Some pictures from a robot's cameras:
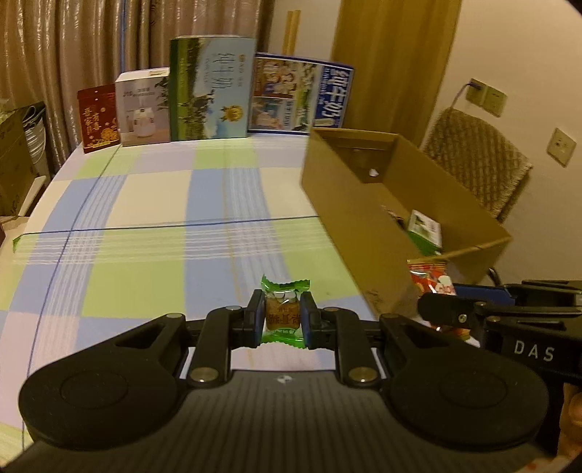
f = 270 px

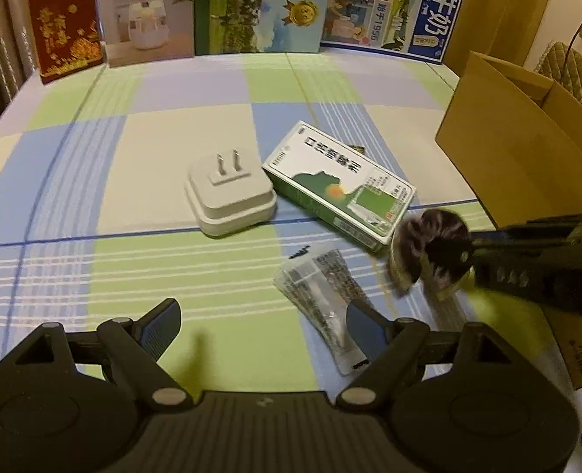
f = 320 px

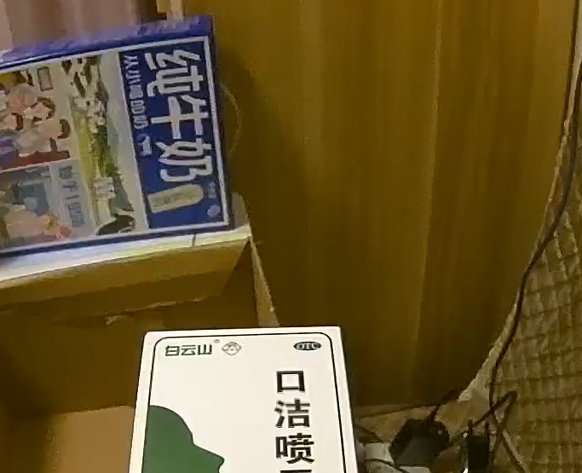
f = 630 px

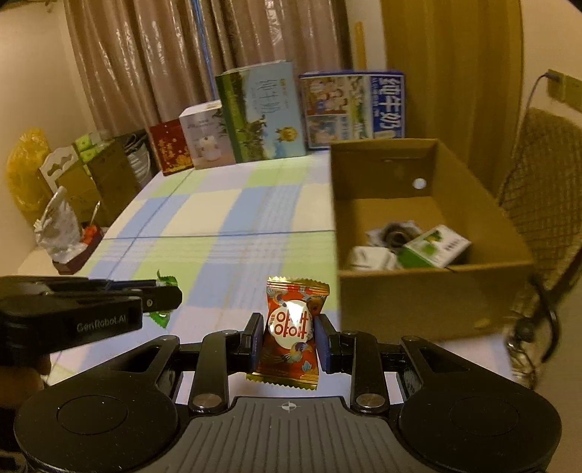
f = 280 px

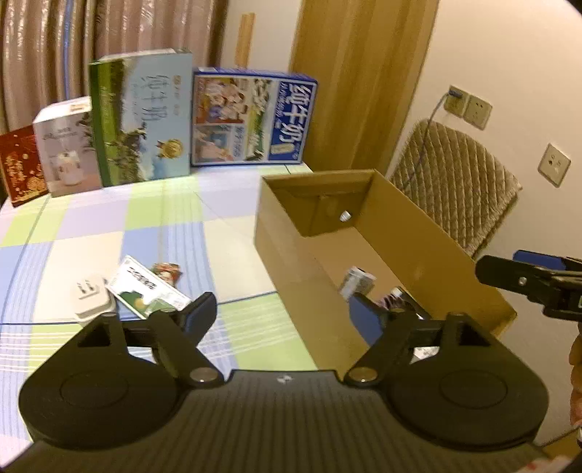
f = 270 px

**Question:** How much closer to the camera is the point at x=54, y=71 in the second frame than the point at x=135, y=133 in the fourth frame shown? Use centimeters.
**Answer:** 116.1 cm

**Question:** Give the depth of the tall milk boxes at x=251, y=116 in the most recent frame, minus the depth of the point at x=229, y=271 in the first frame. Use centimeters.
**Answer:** 19.4 cm

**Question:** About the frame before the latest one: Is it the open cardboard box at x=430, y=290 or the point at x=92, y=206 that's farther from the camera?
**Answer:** the point at x=92, y=206

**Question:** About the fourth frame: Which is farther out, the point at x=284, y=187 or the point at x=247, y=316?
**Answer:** the point at x=284, y=187

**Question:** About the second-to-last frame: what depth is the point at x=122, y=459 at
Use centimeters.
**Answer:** 3.1 cm

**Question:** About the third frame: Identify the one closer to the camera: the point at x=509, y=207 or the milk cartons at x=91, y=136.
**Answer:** the milk cartons at x=91, y=136

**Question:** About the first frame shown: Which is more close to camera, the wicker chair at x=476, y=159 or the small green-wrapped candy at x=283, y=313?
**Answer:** the small green-wrapped candy

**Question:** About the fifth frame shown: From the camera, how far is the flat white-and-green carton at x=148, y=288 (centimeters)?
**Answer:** 29.6 cm

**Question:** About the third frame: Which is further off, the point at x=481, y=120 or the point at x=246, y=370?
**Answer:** the point at x=481, y=120

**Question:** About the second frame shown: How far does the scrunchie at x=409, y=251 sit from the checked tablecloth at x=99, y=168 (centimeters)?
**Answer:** 27.4 cm

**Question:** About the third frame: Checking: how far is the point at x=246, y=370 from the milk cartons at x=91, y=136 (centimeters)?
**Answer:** 53.4 cm

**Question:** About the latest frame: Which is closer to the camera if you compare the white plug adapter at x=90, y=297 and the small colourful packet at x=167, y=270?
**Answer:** the white plug adapter

